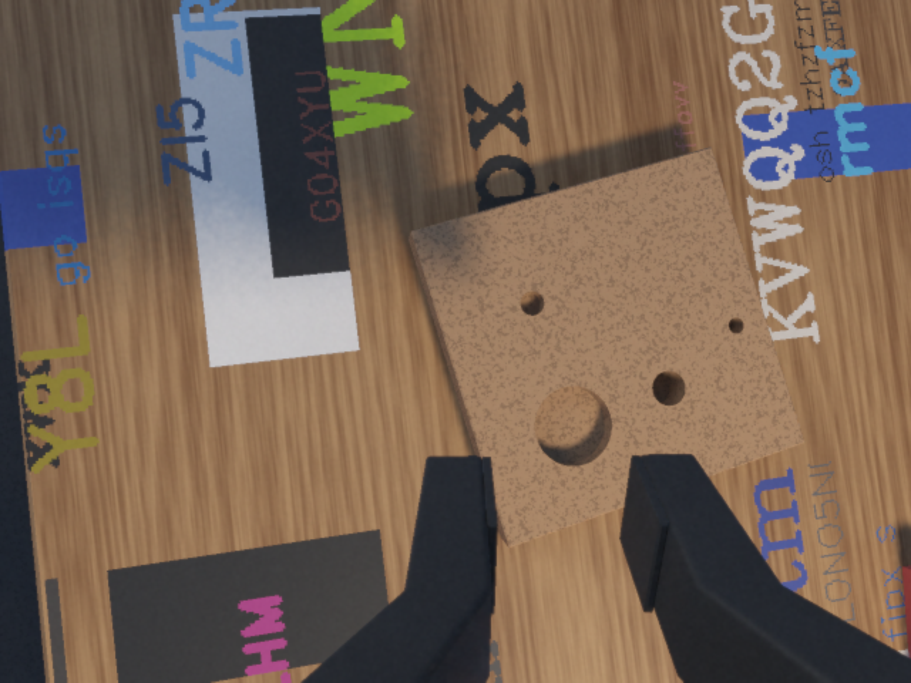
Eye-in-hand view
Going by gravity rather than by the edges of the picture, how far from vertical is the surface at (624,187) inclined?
90°
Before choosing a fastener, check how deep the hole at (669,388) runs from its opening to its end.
1 centimeter
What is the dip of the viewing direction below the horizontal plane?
82°
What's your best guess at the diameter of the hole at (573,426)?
2 centimeters
